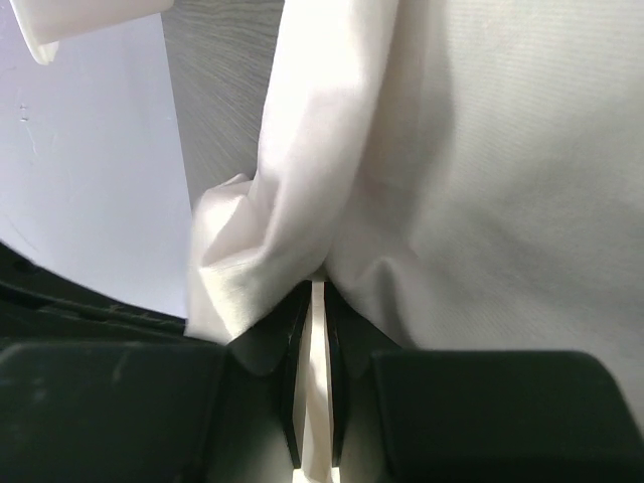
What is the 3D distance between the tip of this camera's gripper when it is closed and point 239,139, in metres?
0.123

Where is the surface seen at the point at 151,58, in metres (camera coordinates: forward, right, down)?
(0.496, -0.218, -0.231)

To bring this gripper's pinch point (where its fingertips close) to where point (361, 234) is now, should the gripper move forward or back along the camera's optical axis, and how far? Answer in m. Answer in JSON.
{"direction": "back", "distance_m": 0.032}

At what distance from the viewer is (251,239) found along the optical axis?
12.2 centimetres

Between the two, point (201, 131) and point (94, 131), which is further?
point (94, 131)

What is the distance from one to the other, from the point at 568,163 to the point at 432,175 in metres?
0.031

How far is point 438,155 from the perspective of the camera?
8.5 centimetres

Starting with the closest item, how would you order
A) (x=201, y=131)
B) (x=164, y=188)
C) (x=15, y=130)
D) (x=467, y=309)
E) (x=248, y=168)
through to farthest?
(x=467, y=309), (x=248, y=168), (x=201, y=131), (x=15, y=130), (x=164, y=188)

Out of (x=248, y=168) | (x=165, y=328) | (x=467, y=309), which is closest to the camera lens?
(x=467, y=309)

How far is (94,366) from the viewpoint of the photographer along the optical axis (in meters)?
0.034

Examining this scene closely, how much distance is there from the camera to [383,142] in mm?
100

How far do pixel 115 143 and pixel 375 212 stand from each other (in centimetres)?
52.6

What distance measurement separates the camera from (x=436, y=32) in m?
0.077

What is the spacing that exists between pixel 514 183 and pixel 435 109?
0.079 feet

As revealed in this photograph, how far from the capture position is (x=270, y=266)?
0.350ft

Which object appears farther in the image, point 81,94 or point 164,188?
point 164,188

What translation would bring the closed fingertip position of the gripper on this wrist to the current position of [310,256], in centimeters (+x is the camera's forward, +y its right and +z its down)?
(-3.6, -0.1, -1.4)

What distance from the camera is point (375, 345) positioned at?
8.5 centimetres

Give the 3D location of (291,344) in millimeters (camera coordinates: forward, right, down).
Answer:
(91, -7, 24)

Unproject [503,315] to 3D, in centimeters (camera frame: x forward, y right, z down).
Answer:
(7.8, 3.6, 1.5)

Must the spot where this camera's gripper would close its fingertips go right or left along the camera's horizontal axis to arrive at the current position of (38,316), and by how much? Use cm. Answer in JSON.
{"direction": "left", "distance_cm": 9.1}

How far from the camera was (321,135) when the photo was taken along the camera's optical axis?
9.7 centimetres

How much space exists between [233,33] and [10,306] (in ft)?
0.516

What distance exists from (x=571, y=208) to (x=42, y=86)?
57.8 centimetres

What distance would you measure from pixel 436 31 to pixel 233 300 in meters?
0.080

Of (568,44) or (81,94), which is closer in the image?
(568,44)

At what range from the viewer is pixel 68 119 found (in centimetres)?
49.2
